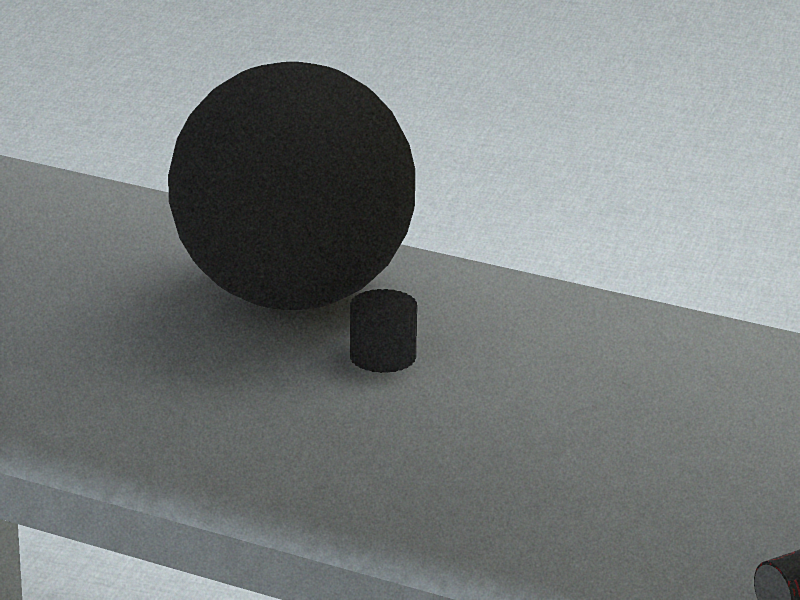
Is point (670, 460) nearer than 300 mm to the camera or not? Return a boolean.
False
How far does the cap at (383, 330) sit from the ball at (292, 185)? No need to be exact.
44 mm.
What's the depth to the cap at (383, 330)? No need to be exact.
661 mm.
